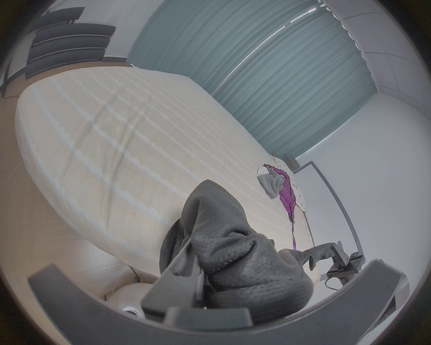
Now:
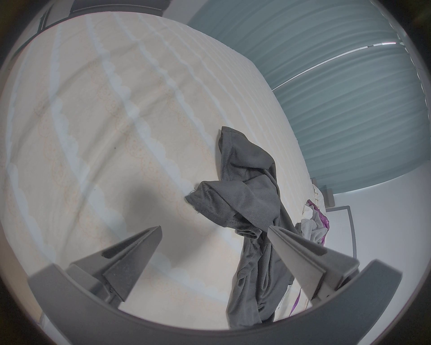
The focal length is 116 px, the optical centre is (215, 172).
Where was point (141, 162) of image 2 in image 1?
[141, 143]
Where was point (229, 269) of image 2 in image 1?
[194, 186]
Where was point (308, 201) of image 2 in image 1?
[264, 164]
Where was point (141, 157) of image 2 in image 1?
[140, 141]
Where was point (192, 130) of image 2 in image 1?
[157, 130]
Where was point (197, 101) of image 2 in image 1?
[155, 118]
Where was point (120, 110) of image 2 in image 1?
[126, 127]
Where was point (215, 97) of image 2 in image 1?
[164, 114]
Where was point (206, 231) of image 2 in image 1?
[174, 166]
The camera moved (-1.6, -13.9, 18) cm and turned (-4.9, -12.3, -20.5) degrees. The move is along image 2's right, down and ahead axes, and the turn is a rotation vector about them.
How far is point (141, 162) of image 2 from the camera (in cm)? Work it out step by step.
Match in image 1: (141, 143)
Lens distortion: too large to triangulate
Estimated depth ~ 10.3 cm
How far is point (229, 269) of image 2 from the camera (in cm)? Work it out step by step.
Match in image 1: (194, 186)
Lens distortion: too large to triangulate
Estimated depth ~ 13.8 cm
